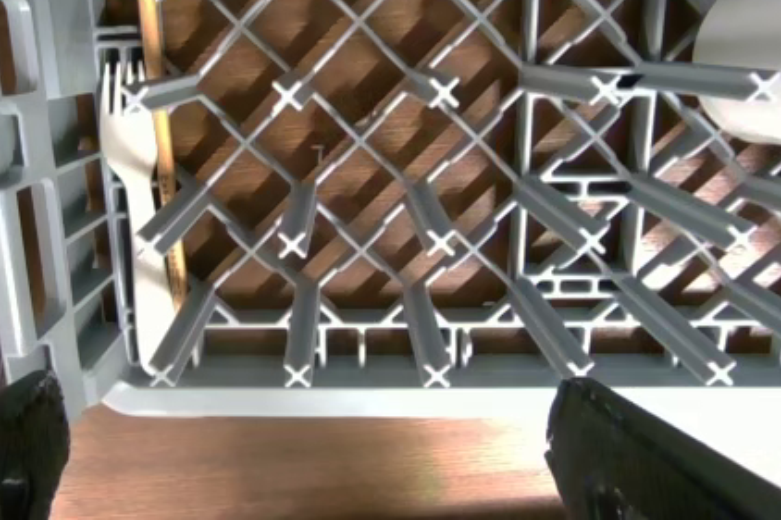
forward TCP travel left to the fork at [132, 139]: 8 inches
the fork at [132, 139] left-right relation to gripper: left
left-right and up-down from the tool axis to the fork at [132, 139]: left 3 inches and down 1 inch
